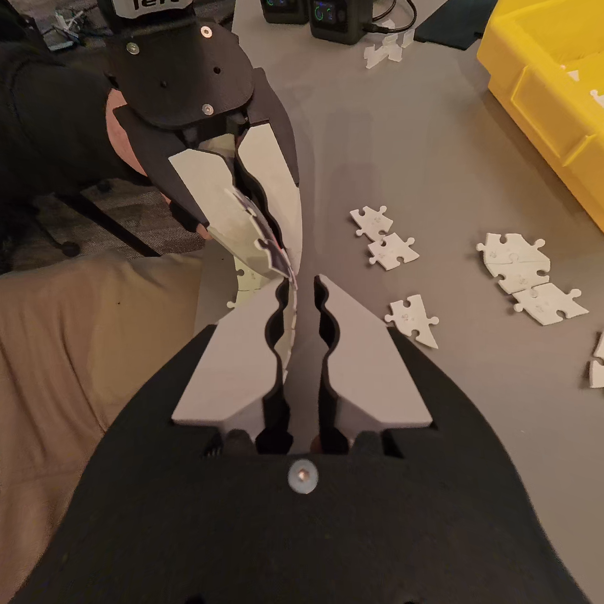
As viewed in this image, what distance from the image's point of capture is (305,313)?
7.95 inches

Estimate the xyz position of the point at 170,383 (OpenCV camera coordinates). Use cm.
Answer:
(-3.7, 2.3, 7.2)

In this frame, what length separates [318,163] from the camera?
256mm

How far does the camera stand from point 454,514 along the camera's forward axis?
0.045 metres

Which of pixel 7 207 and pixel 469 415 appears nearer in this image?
pixel 469 415

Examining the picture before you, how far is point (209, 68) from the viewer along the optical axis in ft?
0.463

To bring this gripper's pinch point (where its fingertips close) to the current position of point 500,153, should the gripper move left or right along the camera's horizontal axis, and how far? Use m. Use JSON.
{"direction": "right", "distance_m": 0.174}

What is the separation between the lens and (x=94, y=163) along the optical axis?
8.14 inches

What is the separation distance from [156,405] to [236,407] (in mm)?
21

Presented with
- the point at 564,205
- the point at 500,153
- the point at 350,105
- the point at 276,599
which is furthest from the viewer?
the point at 350,105

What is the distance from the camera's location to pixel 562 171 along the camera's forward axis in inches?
7.72

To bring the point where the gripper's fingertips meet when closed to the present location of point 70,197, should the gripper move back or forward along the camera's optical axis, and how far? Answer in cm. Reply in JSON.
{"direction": "forward", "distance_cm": 32.5}

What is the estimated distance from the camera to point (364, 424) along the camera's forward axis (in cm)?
6.6

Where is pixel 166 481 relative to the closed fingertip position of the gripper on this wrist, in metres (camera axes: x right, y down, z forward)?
(-0.027, 0.049, -0.104)

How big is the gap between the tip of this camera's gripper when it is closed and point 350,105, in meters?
0.246

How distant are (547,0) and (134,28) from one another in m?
0.304

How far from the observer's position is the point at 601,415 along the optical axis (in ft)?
0.487

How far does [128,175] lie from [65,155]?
0.140 feet

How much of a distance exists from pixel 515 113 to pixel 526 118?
4.0 centimetres

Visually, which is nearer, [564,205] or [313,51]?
[564,205]

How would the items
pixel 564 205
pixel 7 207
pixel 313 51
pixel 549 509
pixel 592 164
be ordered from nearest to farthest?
1. pixel 549 509
2. pixel 592 164
3. pixel 564 205
4. pixel 313 51
5. pixel 7 207

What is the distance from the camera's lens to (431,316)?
0.606 feet

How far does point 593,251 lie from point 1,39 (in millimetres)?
2522

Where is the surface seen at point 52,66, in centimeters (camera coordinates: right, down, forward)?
(-17.9, -16.9, 18.1)

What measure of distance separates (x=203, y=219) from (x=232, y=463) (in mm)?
129

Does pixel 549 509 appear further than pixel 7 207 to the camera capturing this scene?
No

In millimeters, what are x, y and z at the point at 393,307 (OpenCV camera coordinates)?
(68, 4, 188)
